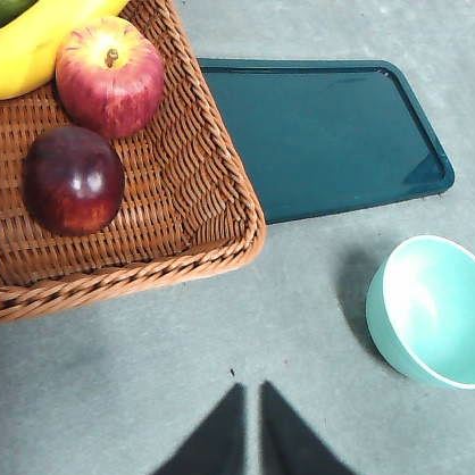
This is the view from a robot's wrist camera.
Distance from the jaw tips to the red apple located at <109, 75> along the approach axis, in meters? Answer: 0.243
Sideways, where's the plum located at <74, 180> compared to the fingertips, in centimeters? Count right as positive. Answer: -10.3
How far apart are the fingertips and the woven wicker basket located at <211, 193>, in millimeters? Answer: 252
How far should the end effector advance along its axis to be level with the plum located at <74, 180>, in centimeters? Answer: 18.8
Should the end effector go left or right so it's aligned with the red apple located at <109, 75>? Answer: left
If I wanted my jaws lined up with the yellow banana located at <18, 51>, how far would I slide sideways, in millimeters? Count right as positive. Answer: -149
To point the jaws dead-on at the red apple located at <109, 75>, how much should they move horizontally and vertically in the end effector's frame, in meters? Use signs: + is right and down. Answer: -0.092, -0.074
